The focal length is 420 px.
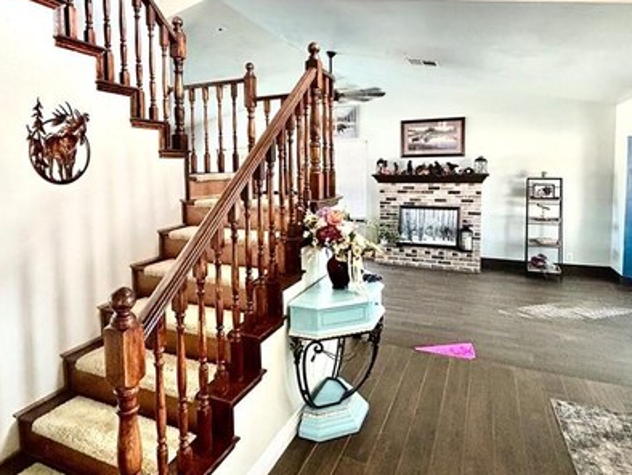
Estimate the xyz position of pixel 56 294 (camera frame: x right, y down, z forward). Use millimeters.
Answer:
(-1411, 299, 2199)

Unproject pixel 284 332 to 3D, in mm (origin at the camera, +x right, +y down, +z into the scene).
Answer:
(-189, 521, 2408)

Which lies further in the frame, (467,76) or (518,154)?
(518,154)

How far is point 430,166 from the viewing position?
7.26 m

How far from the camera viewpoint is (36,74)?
1964 millimetres

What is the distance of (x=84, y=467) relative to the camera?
1935 millimetres

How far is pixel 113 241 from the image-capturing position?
253 cm

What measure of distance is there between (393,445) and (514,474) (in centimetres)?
62

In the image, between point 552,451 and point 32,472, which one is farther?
point 552,451

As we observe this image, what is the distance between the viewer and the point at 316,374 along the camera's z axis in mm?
2837

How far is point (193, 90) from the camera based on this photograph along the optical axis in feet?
11.4

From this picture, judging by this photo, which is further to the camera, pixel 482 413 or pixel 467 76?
pixel 467 76

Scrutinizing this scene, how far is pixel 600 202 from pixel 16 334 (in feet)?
24.7

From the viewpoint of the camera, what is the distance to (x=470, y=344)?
163 inches

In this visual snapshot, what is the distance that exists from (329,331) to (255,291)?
1.50ft

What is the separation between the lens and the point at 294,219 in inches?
100.0

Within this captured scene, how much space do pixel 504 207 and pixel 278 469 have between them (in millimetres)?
6079

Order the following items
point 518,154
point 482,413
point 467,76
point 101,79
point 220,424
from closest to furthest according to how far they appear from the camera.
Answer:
1. point 220,424
2. point 101,79
3. point 482,413
4. point 467,76
5. point 518,154

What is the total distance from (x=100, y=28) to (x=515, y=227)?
6625 mm

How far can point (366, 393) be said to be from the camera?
126 inches

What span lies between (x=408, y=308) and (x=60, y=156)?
13.7 feet

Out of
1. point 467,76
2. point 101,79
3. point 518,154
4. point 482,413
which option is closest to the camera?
point 101,79

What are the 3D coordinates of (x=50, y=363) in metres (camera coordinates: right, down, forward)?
(-1.43, 0.66, 2.20)
